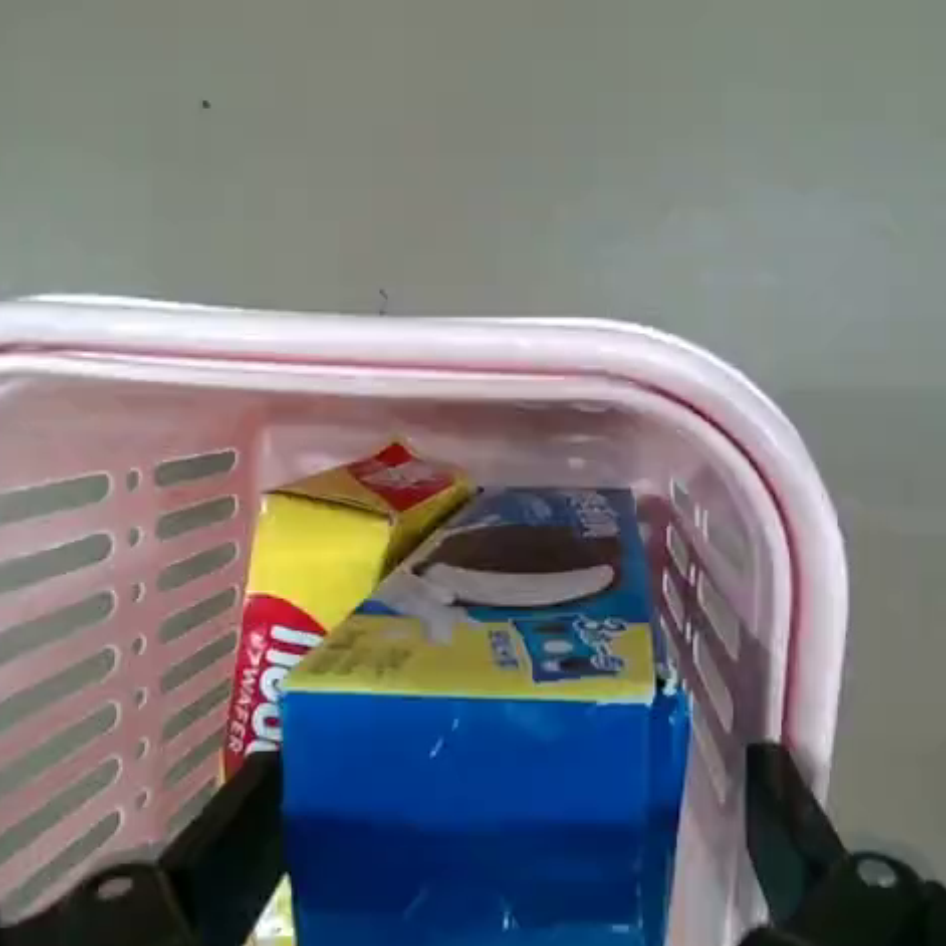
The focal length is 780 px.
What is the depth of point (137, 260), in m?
0.288
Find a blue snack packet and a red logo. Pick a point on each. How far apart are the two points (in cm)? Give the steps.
Blue snack packet: at (493, 782), depth ≈ 12.1 cm
Red logo: at (268, 645), depth ≈ 20.9 cm
Difference across the image ≈ 6.9 cm
Depth difference = 20.9 − 12.1 = 8.8 cm
Distance = √(difference across the image² + depth difference²) = √(6.9² + 8.8²) = 11.2 cm
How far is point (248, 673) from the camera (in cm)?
21.1
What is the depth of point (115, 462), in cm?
21.5
